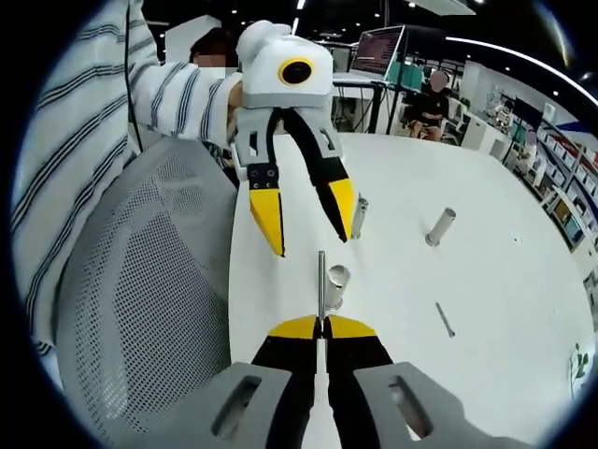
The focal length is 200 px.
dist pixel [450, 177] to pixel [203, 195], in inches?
Roughly 22.3 inches.

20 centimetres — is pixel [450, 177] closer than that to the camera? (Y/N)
N

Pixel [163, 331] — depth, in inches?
Around 5.9 inches.

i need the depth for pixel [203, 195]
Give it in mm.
Maybe 272 millimetres.

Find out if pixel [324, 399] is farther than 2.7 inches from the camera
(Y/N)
Y

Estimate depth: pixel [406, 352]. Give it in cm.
It's 16.7 centimetres away.

